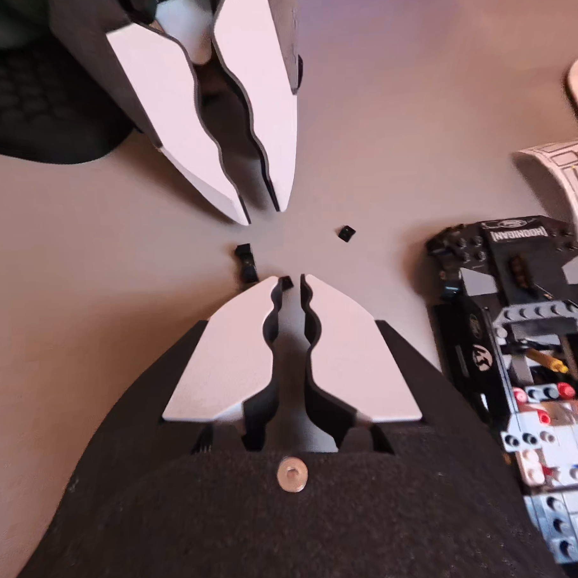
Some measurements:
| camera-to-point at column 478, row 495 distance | 48 millimeters. |
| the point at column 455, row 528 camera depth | 41 millimeters. |
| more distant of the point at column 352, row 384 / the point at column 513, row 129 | The point at column 513, row 129. |
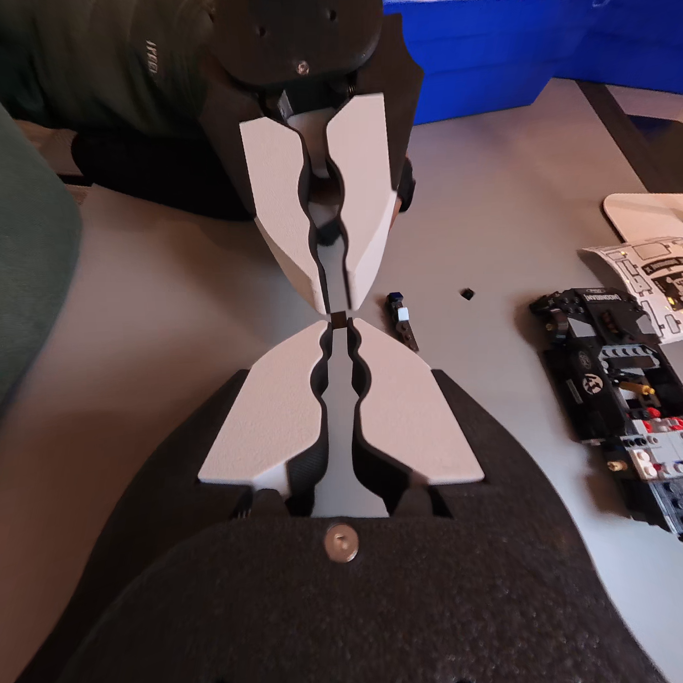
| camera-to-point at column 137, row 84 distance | 209 millimeters. |
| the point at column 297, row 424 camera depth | 76 millimeters. |
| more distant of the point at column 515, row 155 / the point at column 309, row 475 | The point at column 515, row 155. |
